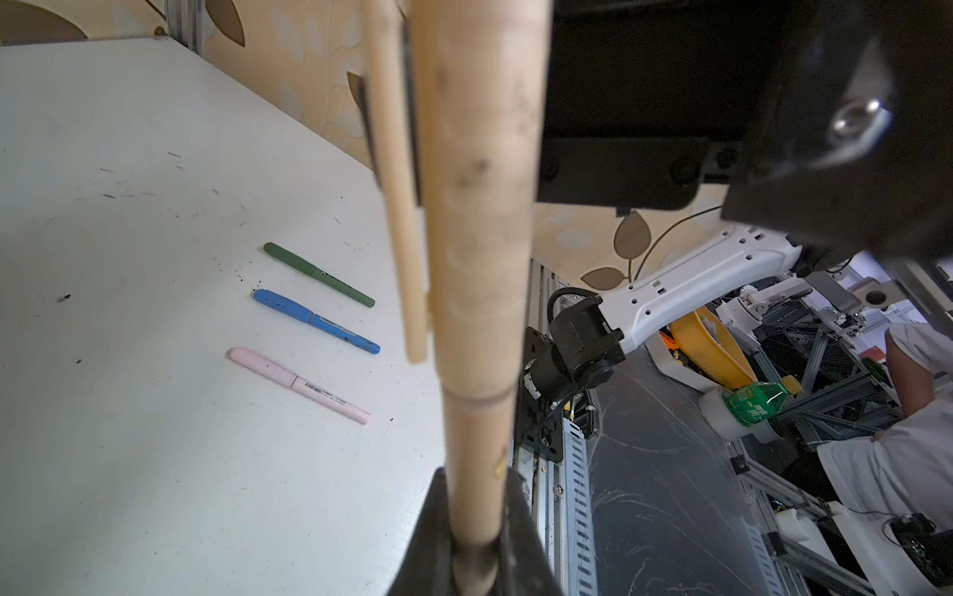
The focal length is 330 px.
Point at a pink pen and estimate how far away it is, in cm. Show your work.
Position in the image: (246, 356)
Edges: (231, 349), (369, 418)
Size in the image = √((369 - 231)² + (418 - 349)²) = 154 px
Physical size ≈ 13.8 cm
Depth = focal length × physical size / size in the image = 330 × 13.8 / 154 = 29.6 cm
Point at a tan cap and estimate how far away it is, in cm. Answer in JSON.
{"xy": [789, 381], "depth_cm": 62.6}
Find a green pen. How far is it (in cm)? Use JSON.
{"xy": [273, 249], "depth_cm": 38.9}
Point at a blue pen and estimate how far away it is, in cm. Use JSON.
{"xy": [269, 299], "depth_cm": 35.0}
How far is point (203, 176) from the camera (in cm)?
41.0
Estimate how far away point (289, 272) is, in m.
0.392
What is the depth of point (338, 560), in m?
0.260
